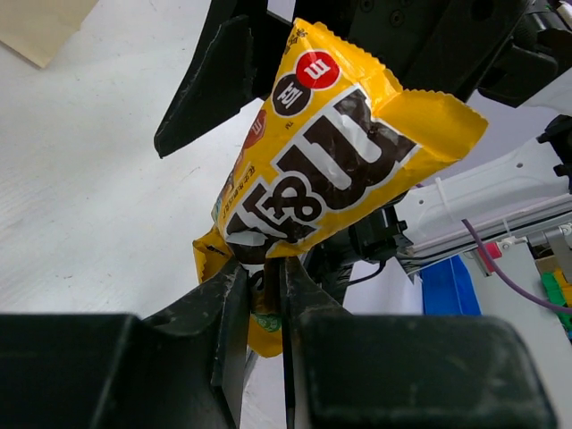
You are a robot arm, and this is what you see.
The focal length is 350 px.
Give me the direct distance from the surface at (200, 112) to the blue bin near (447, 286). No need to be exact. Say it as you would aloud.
thirty-four inches
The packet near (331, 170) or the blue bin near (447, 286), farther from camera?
the blue bin
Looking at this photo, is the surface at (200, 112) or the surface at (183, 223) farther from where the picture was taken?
the surface at (183, 223)
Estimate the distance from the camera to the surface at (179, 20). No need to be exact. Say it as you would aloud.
twenty-one inches
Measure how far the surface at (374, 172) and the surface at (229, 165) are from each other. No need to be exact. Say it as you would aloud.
sixteen inches
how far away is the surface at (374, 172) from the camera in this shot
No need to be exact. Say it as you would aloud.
four inches
